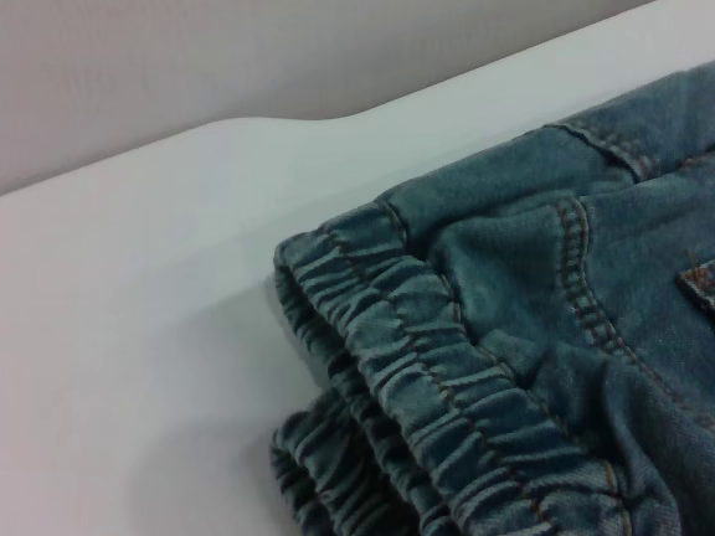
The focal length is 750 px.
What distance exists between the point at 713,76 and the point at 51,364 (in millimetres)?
266

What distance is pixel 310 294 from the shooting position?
9.04 inches

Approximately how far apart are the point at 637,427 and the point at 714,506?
0.094 ft

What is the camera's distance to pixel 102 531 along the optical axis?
21.7 cm

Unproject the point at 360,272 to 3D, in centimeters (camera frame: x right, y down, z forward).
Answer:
(0.1, 0.1, 23.2)

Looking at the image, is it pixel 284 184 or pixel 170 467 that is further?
pixel 284 184

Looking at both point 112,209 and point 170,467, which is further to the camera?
point 112,209

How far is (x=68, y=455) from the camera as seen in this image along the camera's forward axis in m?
0.230

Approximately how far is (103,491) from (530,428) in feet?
0.410

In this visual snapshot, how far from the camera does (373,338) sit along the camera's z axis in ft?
0.712

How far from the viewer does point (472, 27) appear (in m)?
0.345

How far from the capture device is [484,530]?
18.7 centimetres

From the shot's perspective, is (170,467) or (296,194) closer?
(170,467)

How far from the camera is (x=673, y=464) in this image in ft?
0.719

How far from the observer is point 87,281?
0.874 ft

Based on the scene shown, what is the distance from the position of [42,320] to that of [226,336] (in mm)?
63

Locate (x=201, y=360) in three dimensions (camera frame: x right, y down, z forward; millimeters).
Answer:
(-51, 31, 249)

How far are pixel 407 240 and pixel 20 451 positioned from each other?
13.5 centimetres

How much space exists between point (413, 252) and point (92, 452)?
0.116m

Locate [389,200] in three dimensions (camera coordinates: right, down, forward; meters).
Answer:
(0.010, -0.022, 0.247)

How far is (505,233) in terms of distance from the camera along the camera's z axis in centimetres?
24.3
